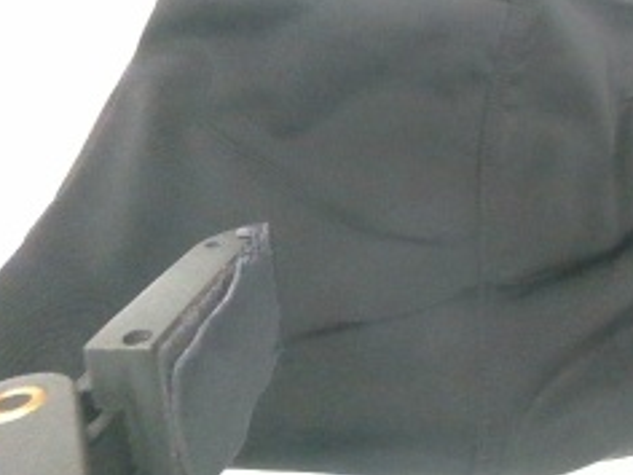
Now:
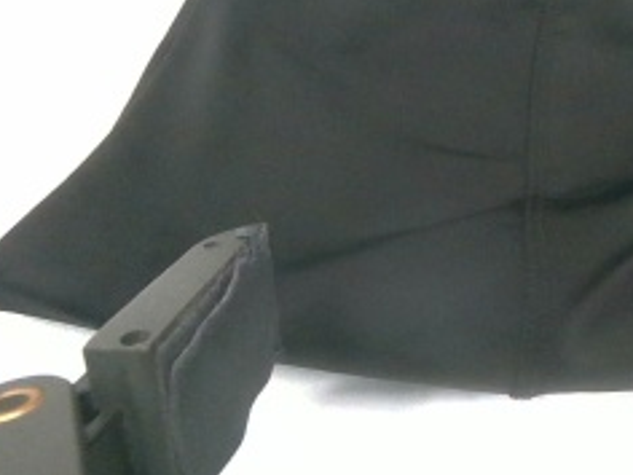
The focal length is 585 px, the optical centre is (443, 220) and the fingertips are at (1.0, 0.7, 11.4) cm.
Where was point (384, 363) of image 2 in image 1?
[340, 457]
